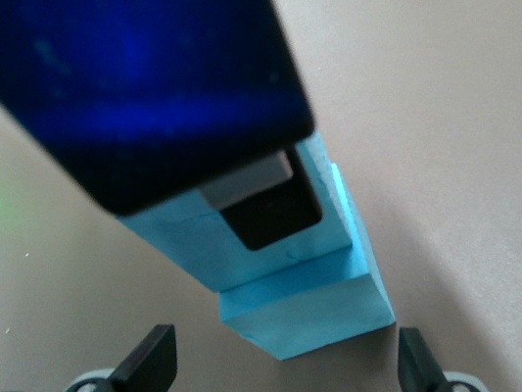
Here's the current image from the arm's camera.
Up or down in my own frame, to aim at the blue block located at x=323, y=301?
Up
I'm aiming for the blue block located at x=323, y=301: left or right from here?
Right
Tell me the distance from the camera to the blue block located at x=323, y=301. (in cm) Round it.
15 centimetres
